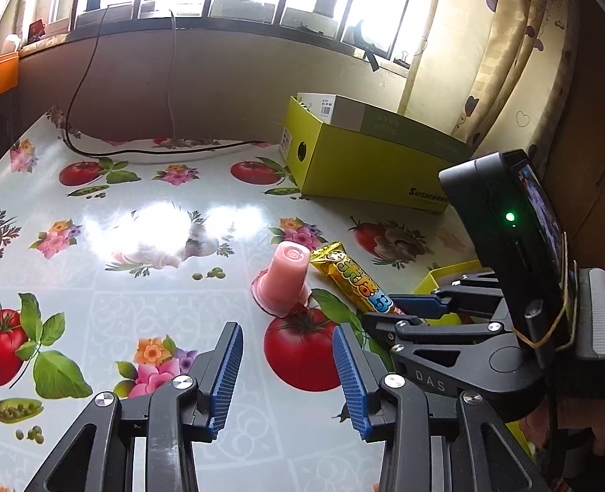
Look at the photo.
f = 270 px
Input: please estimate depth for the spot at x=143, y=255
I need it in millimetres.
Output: 197 mm.
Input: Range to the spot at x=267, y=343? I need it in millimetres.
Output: 173 mm.
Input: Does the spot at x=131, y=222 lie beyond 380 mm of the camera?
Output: No.
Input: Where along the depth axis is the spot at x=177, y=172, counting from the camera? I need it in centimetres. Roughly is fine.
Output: 31 cm.
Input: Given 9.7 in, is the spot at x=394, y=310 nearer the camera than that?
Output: Yes.
